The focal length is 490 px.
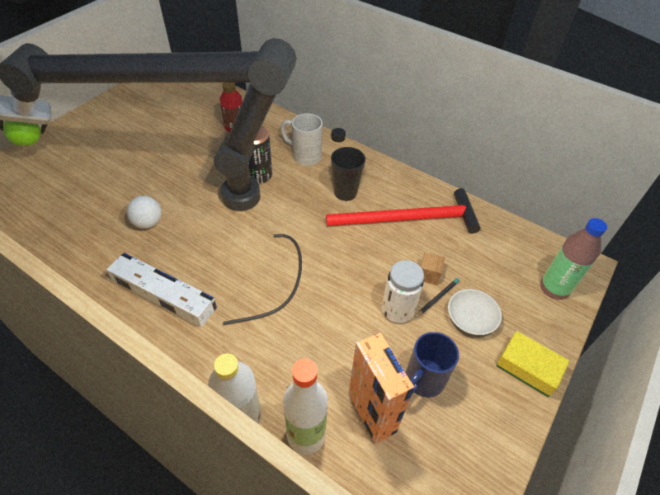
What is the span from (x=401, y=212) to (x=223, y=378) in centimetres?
54.9

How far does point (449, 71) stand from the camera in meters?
1.316

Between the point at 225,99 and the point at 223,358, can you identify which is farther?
the point at 225,99

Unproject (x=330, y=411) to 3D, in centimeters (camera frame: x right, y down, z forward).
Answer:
(0.1, 26.4, 79.4)

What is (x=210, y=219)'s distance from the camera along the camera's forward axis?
1045 mm

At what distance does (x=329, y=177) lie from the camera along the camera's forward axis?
1.137 metres

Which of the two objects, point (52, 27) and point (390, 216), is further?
point (52, 27)

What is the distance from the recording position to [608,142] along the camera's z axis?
1.191 m

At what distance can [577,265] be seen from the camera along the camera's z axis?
85.9 centimetres

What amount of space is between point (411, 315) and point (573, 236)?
0.312m

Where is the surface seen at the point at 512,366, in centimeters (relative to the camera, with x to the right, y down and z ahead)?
(30.5, 19.9, 82.3)

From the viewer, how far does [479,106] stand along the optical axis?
4.367ft

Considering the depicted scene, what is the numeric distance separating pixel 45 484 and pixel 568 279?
54.85 inches

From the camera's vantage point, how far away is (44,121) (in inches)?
39.89

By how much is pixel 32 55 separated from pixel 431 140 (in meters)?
1.044

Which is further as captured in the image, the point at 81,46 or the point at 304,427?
the point at 81,46

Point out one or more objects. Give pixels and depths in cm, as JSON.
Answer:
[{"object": "bottle", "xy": [236, 385], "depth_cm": 65.8}, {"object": "pencil", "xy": [438, 296], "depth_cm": 92.9}]

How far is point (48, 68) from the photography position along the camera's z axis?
86.0 centimetres
